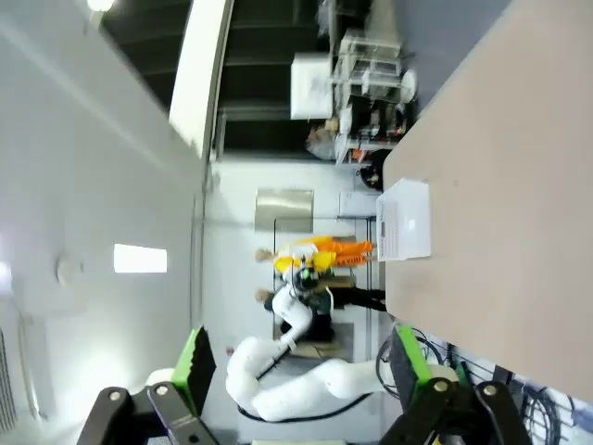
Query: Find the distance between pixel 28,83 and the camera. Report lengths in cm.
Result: 126.2
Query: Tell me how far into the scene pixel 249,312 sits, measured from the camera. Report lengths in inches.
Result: 167.4
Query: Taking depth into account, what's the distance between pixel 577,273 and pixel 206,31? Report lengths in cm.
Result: 488.0
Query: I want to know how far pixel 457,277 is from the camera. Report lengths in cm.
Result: 67.0
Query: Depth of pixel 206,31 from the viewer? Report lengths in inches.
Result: 155.7
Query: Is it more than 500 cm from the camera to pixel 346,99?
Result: No
